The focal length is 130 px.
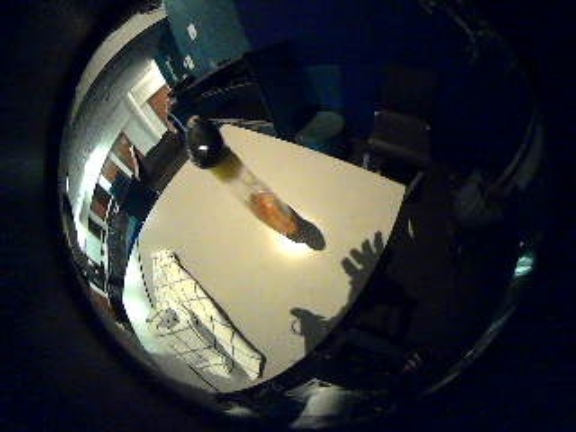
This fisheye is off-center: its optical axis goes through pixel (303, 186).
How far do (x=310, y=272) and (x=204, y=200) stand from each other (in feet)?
1.234

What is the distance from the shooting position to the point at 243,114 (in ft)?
4.545

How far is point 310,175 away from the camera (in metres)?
0.327

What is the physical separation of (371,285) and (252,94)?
1655 mm

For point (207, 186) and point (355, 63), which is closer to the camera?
point (207, 186)

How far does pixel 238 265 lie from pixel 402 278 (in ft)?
3.288

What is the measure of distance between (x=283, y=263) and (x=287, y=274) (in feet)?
0.071

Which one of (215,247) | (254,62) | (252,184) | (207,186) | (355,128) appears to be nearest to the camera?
(252,184)

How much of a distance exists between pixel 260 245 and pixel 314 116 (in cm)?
132.7

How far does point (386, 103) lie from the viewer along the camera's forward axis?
974mm

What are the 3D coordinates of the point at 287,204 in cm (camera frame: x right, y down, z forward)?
(-3.8, 4.9, 28.6)

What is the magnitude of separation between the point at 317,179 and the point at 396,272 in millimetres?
911

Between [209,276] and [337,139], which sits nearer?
[209,276]

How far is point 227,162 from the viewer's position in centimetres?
12.0

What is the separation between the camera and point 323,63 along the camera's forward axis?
935 millimetres

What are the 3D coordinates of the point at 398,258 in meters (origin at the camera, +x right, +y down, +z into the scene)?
(0.642, 0.526, 0.725)

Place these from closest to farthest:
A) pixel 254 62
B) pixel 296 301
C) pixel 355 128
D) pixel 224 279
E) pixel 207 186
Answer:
pixel 296 301 < pixel 224 279 < pixel 207 186 < pixel 254 62 < pixel 355 128

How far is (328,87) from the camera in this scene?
110.8 centimetres

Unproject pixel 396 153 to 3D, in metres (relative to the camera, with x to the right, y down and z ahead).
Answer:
(0.538, -0.161, 0.688)

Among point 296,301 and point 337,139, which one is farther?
point 337,139

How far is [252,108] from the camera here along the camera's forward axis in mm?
1389

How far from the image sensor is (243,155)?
433 mm

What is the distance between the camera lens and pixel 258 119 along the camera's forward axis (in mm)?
1216
